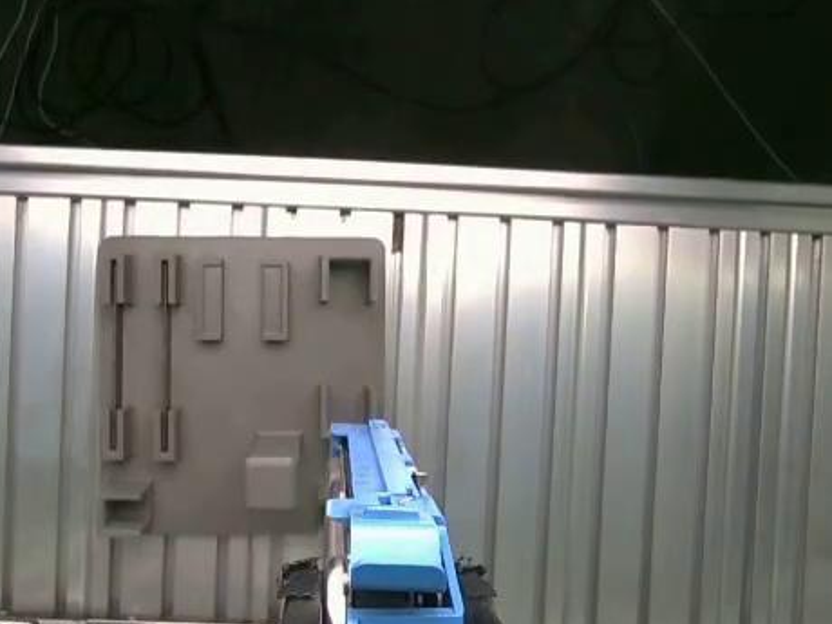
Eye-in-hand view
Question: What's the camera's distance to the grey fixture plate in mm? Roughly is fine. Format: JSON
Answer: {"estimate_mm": 521}

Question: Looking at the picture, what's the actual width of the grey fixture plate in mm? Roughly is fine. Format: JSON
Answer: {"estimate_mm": 204}

